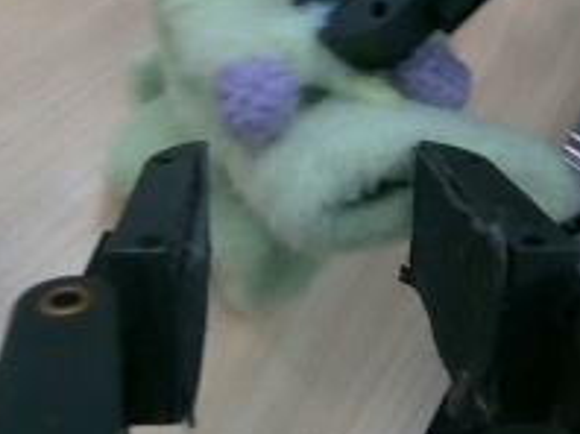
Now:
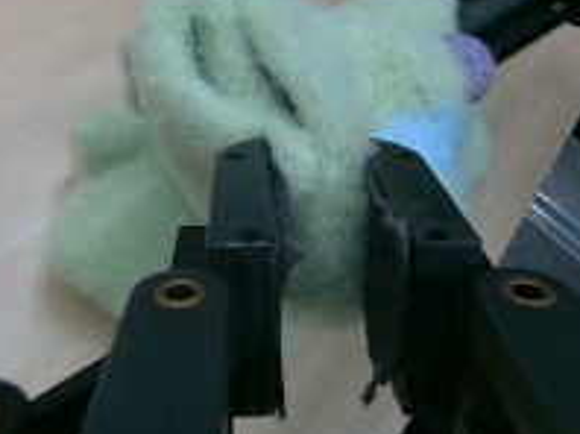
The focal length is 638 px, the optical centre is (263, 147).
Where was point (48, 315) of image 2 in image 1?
hidden
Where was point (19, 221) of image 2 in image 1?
[86, 172]
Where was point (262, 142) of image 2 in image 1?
moved
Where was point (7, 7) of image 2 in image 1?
out of view
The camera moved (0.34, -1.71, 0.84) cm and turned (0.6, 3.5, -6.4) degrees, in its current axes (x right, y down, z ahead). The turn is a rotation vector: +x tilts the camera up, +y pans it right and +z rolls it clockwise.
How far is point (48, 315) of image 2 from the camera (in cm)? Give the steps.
In image 1: hidden, so can't triangulate
Depth ≈ 15.9 cm
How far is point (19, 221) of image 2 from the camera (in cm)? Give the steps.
In image 1: (86, 172)
Lens distortion: small
Without the rotation = (86, 172) rotated by (-0.6, -3.5, 6.4) degrees = (41, 157)
Shift in y = 157 - 221 = -64 px
Pixels from centre = 157 - 147 = 10 px
Depth = (focal length · move down - pixels from centre · move ahead) / shift = (638 · (-1.71) - 10 · 0.84) / (-64) = (-1090.98 - 8.4) / (-64) = -1099.38 / (-64) = 17.2 cm
